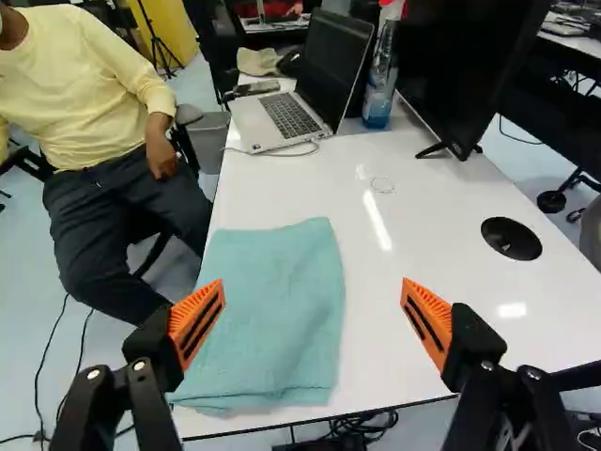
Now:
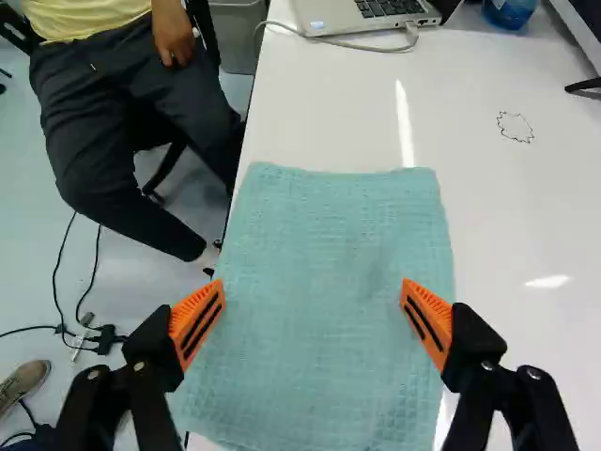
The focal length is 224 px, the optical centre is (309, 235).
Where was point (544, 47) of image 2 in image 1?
[402, 134]
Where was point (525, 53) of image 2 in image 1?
[389, 140]
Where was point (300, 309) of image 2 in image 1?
[246, 311]
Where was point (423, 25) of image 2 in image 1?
[322, 137]
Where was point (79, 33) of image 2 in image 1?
[88, 162]
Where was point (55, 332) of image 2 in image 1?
[34, 440]
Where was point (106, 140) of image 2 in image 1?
[106, 237]
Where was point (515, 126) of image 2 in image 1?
[382, 184]
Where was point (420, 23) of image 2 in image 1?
[319, 136]
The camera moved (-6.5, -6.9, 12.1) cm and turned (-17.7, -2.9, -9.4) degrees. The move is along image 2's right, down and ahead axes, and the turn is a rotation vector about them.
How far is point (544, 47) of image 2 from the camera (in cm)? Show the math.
Same point in image 1: (402, 134)
Lens distortion: too large to triangulate
Depth by eye ≈ 34.3 cm
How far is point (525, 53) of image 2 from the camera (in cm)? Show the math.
Same point in image 1: (389, 140)
Lens distortion: too large to triangulate
Depth by eye ≈ 33.5 cm
